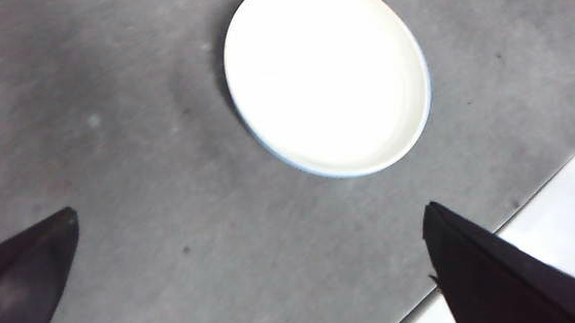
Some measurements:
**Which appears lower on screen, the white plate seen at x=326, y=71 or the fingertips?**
The fingertips.

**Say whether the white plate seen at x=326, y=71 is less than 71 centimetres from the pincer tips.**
Yep.

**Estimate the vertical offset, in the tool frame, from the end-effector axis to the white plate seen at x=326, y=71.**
5.8 centimetres down.

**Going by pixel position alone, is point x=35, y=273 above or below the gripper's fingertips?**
Below.

